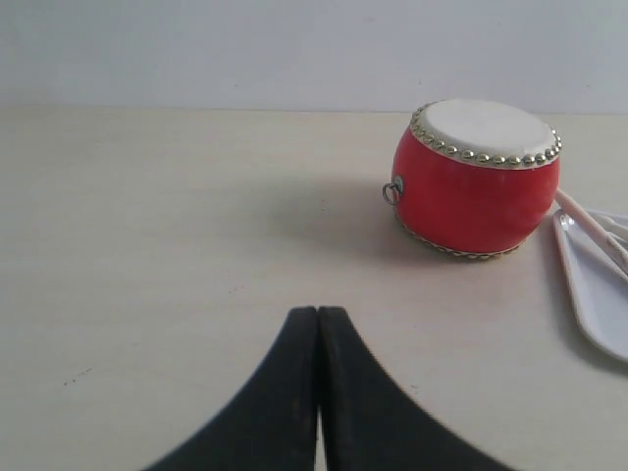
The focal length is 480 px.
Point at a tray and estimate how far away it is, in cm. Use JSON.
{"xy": [599, 294], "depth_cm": 39.5}
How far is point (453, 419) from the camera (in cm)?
29.8
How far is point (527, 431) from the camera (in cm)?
29.5
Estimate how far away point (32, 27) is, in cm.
58.8
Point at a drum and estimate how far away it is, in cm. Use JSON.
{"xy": [475, 182], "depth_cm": 37.5}
